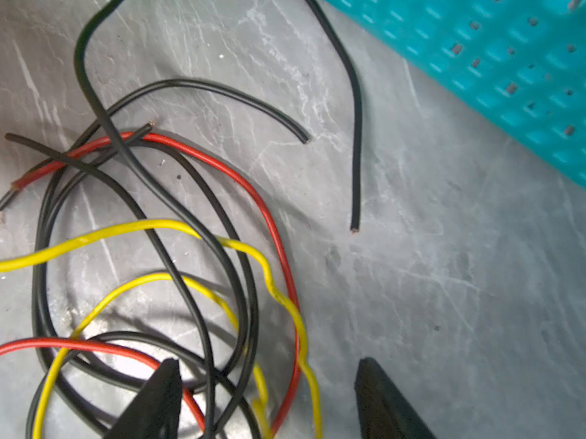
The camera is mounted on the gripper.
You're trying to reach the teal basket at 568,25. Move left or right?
Right
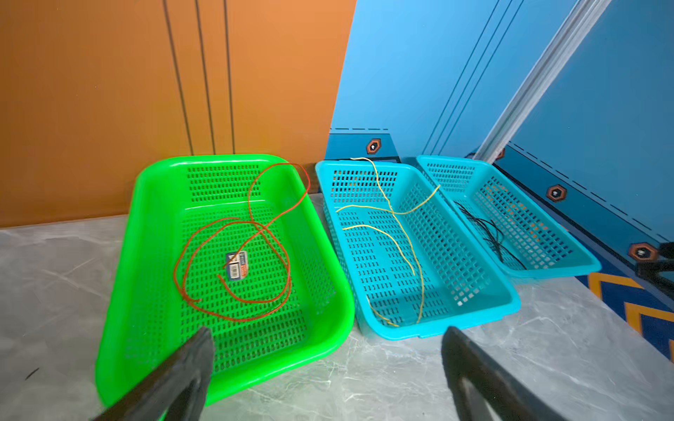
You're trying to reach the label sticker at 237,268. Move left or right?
Left
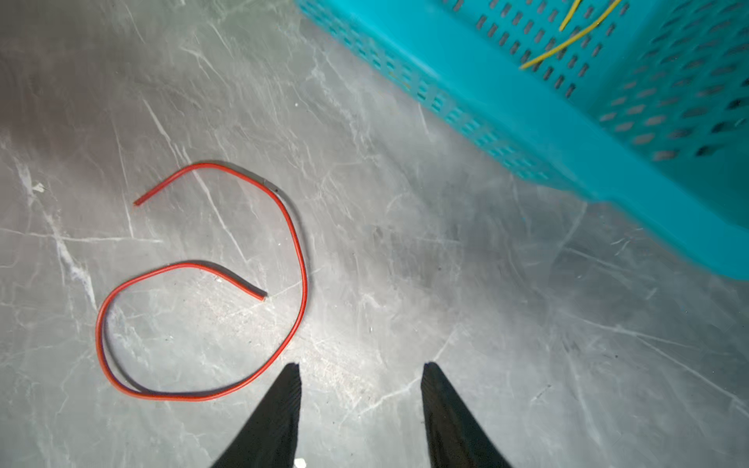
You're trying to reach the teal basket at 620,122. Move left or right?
Right
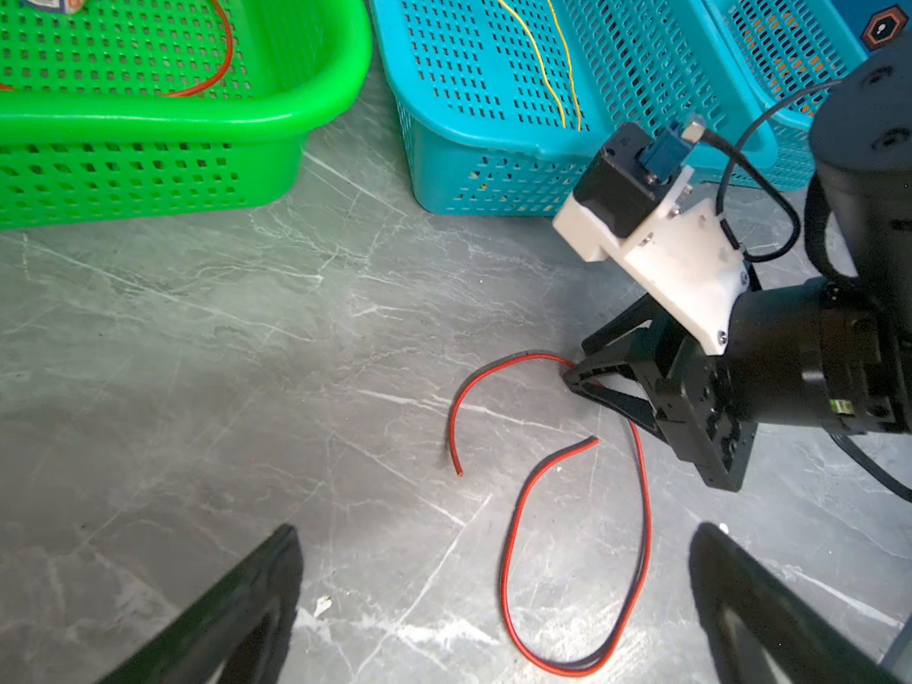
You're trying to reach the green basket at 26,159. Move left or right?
Left
